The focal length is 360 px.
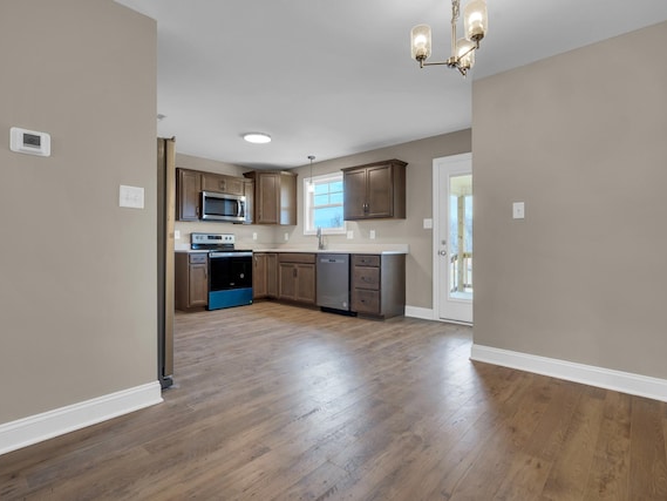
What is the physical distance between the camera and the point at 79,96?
74.0 inches

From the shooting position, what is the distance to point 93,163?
6.30 feet

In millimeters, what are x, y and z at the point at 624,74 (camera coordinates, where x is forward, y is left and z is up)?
(2224, -1857, 1122)

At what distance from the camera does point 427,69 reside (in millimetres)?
2797

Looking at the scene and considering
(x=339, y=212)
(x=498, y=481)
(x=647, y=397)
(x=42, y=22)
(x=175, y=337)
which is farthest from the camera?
(x=339, y=212)

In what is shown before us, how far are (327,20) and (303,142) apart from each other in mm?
2605

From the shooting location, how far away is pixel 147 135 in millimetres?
2134

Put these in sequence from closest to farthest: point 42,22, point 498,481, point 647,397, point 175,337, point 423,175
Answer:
point 498,481 → point 42,22 → point 647,397 → point 175,337 → point 423,175

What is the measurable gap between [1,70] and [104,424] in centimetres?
174

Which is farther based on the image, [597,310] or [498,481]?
[597,310]

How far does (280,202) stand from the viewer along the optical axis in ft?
19.7

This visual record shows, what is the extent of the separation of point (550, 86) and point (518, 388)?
6.89ft

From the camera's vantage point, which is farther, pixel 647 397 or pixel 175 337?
pixel 175 337

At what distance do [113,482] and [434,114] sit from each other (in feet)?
12.4

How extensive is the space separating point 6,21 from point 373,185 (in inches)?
147

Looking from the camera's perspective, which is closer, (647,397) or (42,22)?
(42,22)

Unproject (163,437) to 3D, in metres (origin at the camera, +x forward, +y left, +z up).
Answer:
(1.75, 0.81, -0.89)

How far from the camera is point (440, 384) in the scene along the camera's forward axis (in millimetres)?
2349

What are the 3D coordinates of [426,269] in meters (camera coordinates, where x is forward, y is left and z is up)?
(4.53, -1.19, -0.24)

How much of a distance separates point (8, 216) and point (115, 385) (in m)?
0.99

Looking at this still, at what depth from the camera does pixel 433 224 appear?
14.5 feet

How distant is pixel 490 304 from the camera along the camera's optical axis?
2.80m

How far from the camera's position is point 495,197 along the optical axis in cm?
277
